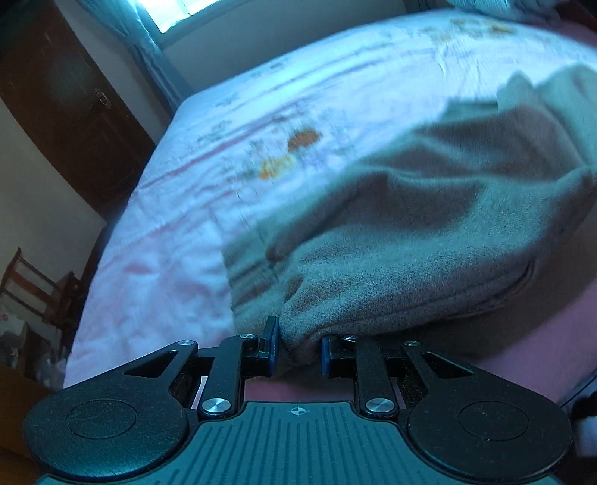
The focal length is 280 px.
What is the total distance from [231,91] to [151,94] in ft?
3.45

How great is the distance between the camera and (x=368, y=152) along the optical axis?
32.5cm

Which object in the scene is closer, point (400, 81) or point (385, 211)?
point (385, 211)

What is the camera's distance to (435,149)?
175 mm

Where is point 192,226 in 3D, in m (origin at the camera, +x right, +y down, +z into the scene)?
(-0.152, -0.043, 0.380)

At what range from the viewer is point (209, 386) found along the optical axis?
67 millimetres

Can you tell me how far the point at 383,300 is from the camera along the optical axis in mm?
112

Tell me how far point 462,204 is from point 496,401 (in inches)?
4.61

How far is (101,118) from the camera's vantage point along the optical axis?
1400 mm

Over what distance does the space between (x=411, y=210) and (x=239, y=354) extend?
0.394 feet

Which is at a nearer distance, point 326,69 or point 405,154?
point 405,154

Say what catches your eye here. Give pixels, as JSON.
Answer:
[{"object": "dark wardrobe", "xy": [63, 111]}, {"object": "grey fleece pants", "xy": [428, 238]}]

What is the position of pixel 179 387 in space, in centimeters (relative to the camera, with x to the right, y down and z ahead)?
(-3.4, 3.7, 6.9)

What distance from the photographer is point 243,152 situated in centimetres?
46.4

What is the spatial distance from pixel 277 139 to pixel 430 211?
36.4 cm

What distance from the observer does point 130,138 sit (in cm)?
157.2

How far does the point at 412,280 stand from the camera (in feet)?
0.37

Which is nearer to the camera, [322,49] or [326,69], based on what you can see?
[326,69]
